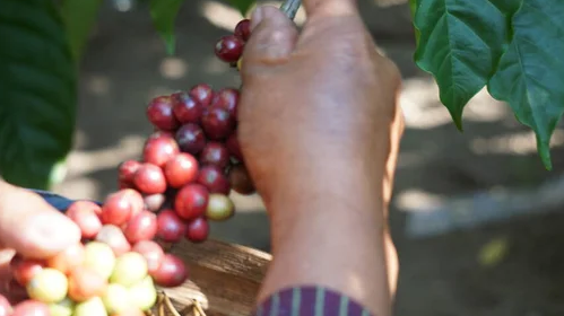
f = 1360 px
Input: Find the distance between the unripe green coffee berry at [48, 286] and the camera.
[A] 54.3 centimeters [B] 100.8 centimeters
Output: [A]
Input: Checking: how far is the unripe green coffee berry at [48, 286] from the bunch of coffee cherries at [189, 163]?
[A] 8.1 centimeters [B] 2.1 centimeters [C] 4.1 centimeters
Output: [A]
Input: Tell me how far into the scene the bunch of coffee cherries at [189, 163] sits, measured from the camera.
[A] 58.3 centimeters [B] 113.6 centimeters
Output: [A]
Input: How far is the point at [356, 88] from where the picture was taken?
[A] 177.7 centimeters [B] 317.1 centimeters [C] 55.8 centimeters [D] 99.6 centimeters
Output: [C]
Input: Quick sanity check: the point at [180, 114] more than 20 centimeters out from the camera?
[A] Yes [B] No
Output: [A]
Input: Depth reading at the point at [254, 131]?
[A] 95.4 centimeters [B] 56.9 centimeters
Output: [B]
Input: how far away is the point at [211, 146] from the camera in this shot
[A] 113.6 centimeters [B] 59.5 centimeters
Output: [B]
